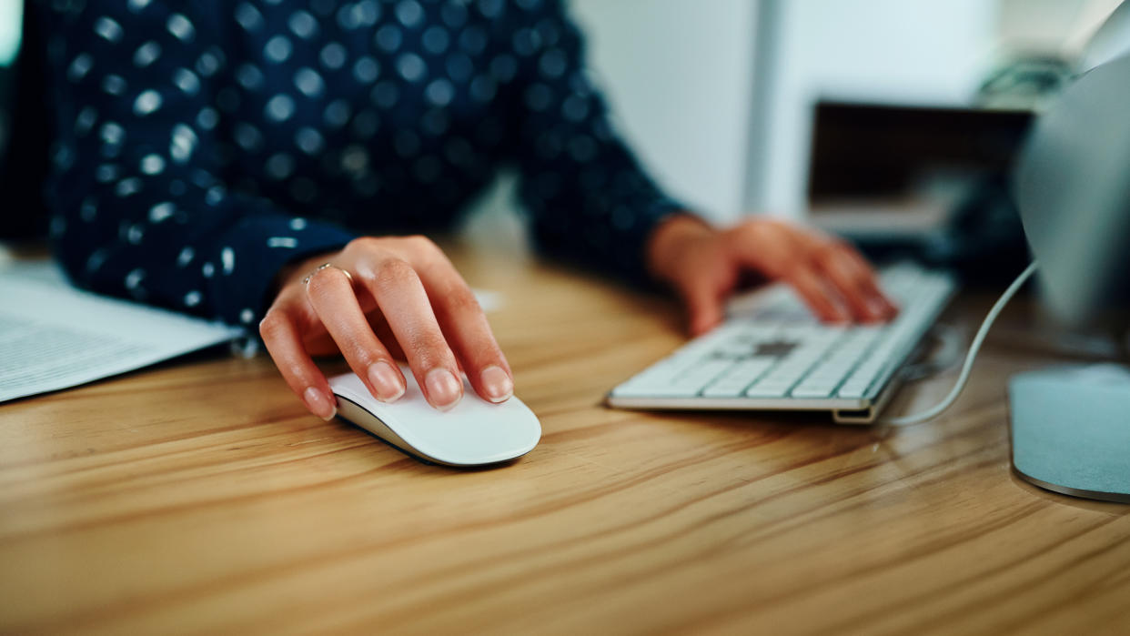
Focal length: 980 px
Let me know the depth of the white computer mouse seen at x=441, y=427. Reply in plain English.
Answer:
The camera is separated from the white computer mouse seen at x=441, y=427 by 44.7 cm.
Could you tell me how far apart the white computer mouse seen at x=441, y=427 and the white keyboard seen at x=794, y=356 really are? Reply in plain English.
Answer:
The straight-line distance between the white computer mouse seen at x=441, y=427 and the white keyboard seen at x=794, y=356 is 24.4 cm.
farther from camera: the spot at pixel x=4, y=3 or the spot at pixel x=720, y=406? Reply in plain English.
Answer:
Of the pair the spot at pixel x=4, y=3 and the spot at pixel x=720, y=406, the one farther out is the spot at pixel x=4, y=3.
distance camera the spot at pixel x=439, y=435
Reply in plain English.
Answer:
Looking through the camera, the spot at pixel x=439, y=435 is about 44.2 cm away.
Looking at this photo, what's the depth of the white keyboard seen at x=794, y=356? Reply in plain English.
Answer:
In this image, the depth of the white keyboard seen at x=794, y=356 is roughly 59.1 cm.
